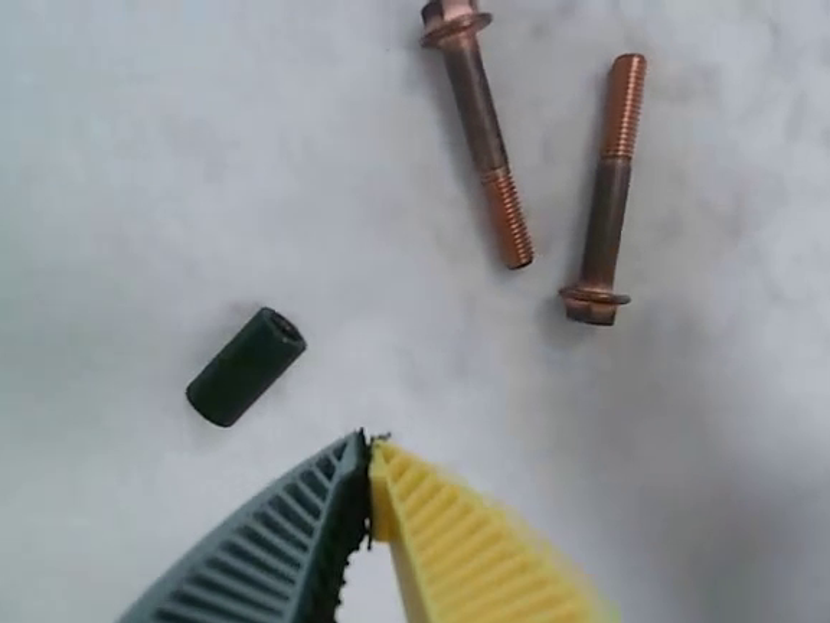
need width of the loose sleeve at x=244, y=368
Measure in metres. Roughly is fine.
0.02 m.
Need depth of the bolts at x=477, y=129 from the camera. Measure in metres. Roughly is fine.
0.19 m.
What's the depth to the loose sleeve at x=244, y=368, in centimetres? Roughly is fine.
19 cm.
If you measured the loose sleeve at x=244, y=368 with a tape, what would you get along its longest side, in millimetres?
39 mm.
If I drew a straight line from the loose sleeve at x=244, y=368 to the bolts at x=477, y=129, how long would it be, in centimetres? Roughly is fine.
10 cm.
